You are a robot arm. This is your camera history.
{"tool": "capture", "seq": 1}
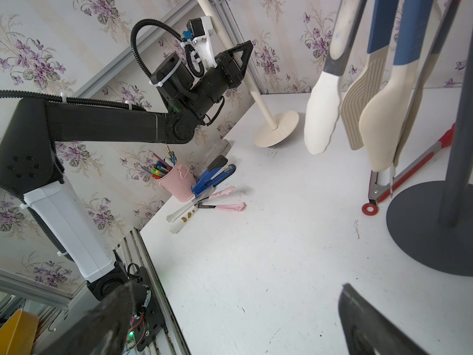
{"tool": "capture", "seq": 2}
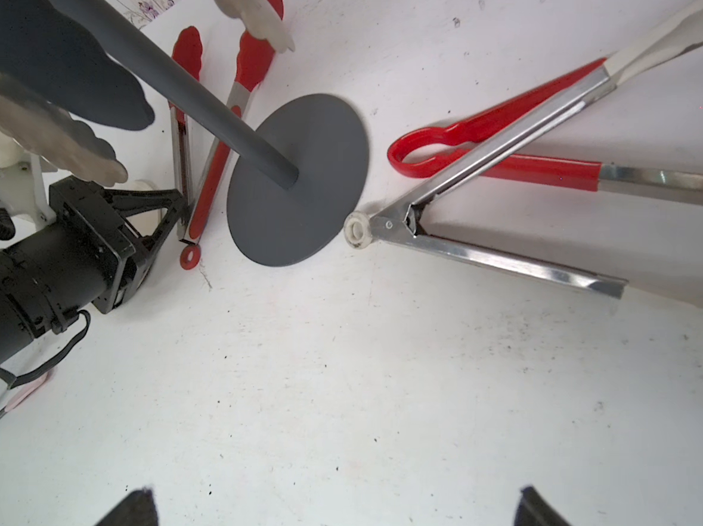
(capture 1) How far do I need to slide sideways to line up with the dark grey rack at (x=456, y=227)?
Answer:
Around 12 inches to the right.
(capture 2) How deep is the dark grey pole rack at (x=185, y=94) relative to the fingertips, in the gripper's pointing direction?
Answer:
Approx. 8 inches.
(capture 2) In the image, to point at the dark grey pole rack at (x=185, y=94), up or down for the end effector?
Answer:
Head up to aim at the dark grey pole rack at (x=185, y=94).
